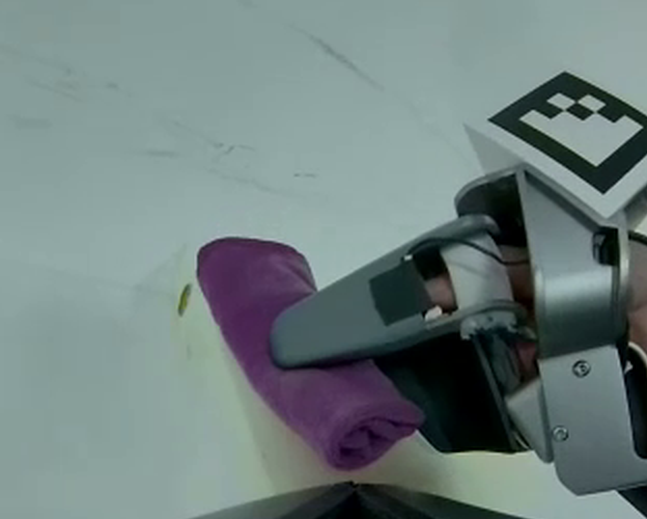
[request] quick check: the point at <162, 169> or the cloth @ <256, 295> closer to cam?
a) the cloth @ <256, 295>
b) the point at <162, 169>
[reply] a
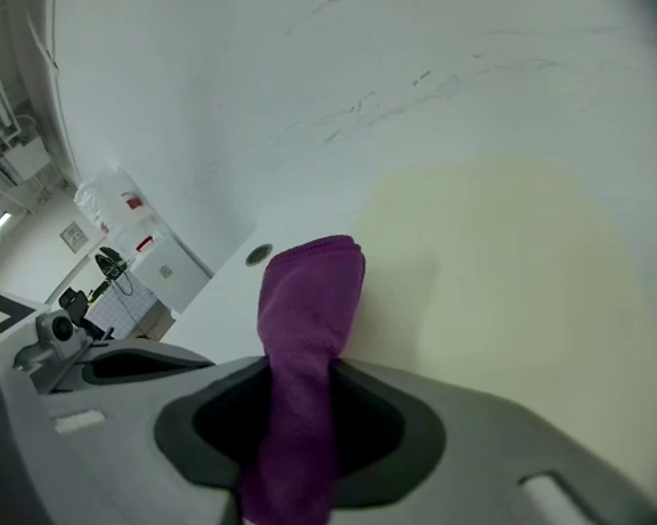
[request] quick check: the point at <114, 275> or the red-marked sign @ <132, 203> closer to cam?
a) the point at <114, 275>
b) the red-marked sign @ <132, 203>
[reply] b
